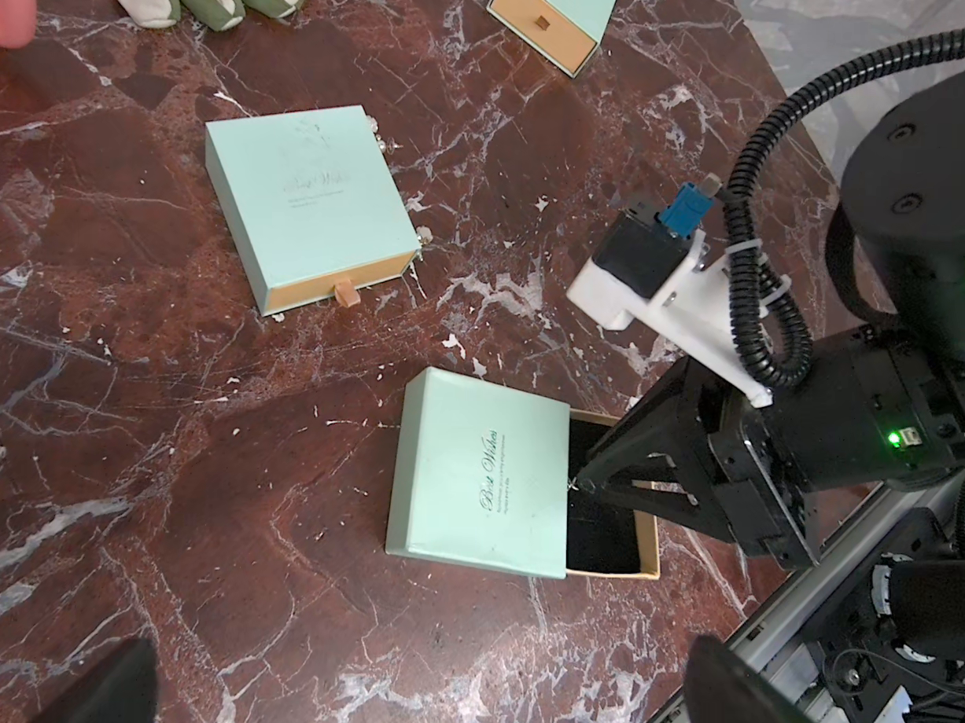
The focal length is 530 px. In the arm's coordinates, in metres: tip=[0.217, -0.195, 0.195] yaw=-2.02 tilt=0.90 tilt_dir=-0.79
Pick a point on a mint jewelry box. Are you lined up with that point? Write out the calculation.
Mint jewelry box: pixel (488, 508)
Spot straight below the gripper: (273, 614)
Error right in the image ≈ 0.100 m
Error up in the image ≈ 0.046 m
Image right, in the arm's axes = (cos(yaw), sin(yaw)) = (cos(-2.02), sin(-2.02)) = (-0.434, -0.901)
Image up, in the arm's axes = (-sin(yaw), cos(yaw)) = (0.901, -0.434)
Move = error right * image right + error up * image up = 0.100 * (-0.434, -0.901) + 0.046 * (0.901, -0.434) = (-0.002, -0.110) m
New position = tip + move = (0.217, -0.195) + (-0.002, -0.110) = (0.215, -0.305) m
Distance to move = sqrt((-0.002)^2 + (-0.110)^2) = 0.110 m
Lined up (within 0.02 m)? 0.110 >= 0.02, so no
